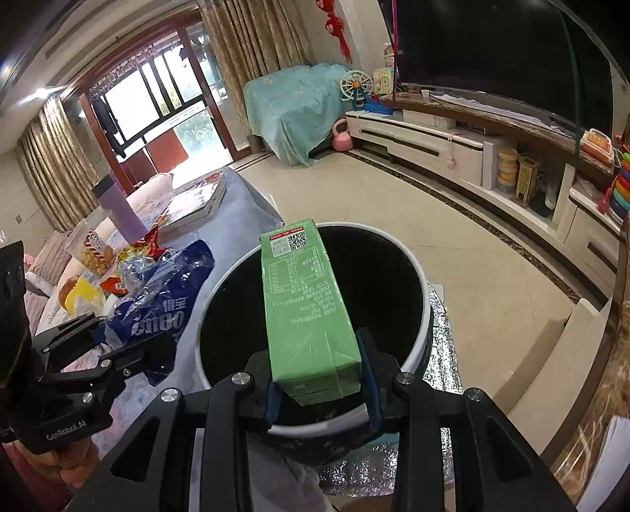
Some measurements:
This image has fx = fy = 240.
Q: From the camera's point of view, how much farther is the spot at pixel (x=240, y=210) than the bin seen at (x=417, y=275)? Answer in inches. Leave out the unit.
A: 9.2
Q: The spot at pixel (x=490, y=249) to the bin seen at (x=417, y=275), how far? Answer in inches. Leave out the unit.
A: 33.5
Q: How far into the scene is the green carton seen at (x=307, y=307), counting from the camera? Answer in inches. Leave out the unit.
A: 4.1
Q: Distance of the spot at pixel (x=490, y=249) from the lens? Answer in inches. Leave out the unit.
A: 30.1
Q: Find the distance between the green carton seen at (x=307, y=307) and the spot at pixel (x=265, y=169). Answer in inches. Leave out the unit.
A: 83.2
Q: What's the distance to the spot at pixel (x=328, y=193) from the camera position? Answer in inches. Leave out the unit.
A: 54.2
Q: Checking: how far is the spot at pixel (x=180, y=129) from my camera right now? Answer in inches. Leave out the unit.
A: 111.7
